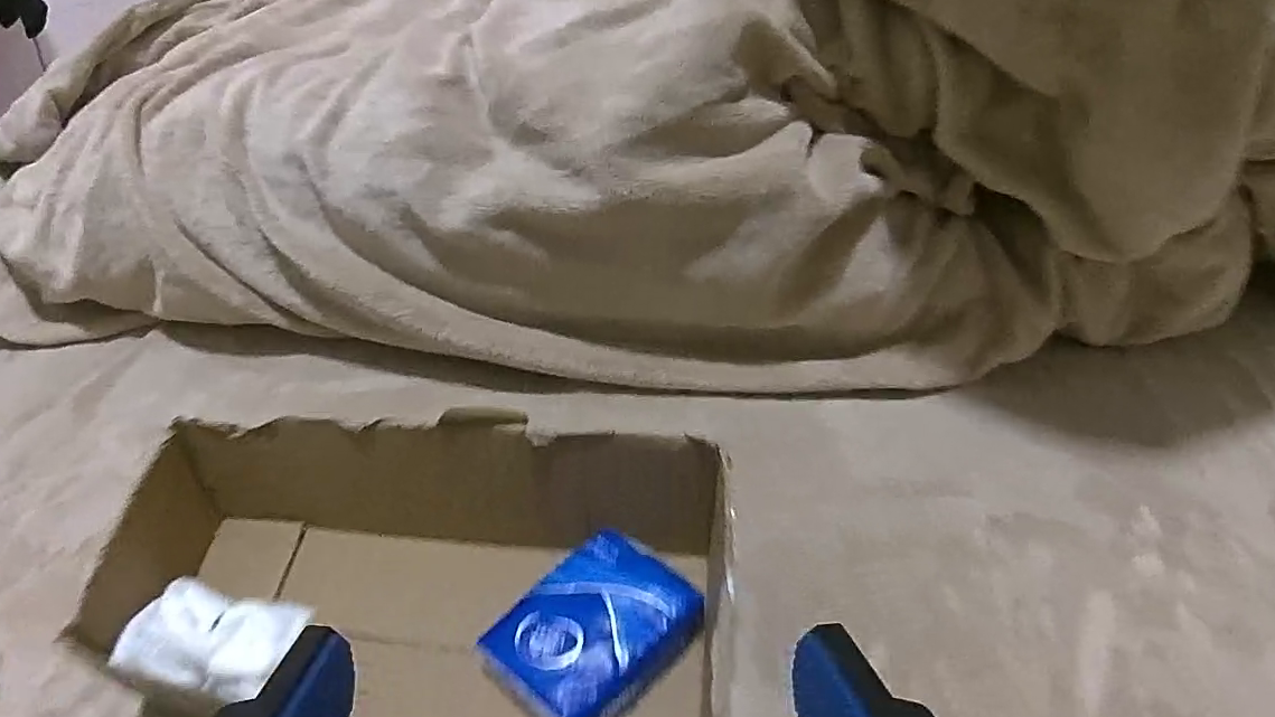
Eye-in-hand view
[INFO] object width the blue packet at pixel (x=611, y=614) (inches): 2.9
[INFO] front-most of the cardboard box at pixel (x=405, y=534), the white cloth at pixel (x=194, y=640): white cloth
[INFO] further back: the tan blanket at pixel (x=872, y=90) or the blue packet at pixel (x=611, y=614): tan blanket
